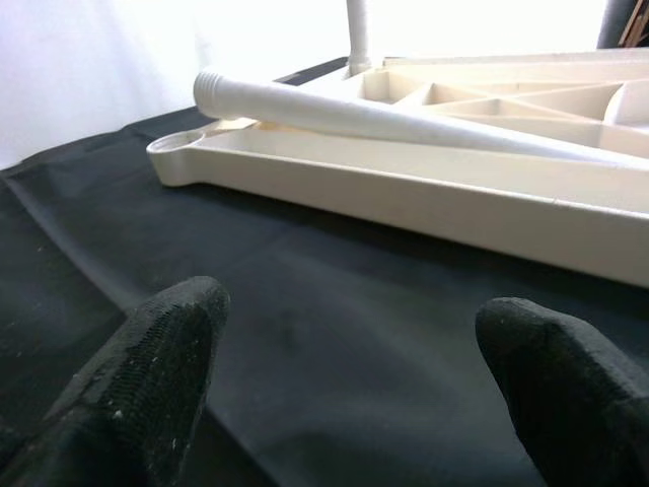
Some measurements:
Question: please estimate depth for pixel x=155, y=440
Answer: About 6.4 centimeters

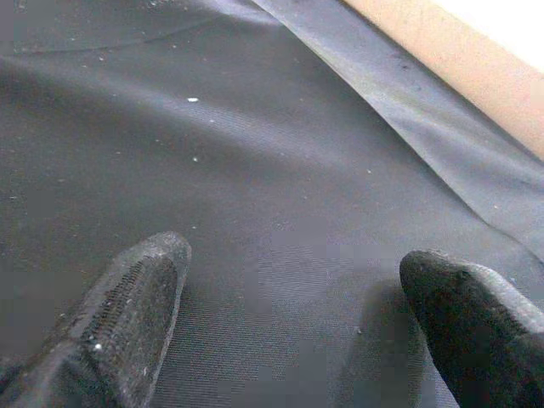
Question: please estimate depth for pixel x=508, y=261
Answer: About 12.1 centimeters

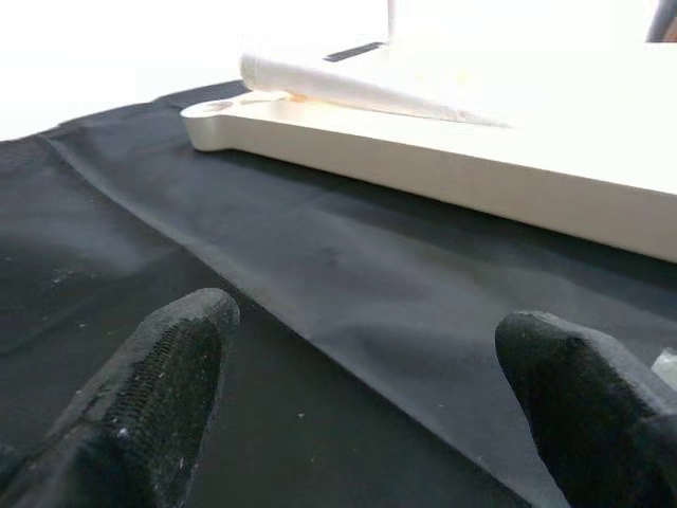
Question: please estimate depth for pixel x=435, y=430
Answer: About 14.9 centimeters

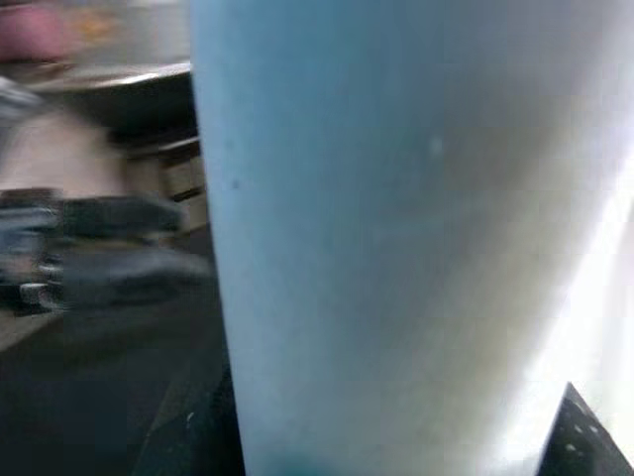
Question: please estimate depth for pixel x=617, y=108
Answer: About 4.7 centimeters

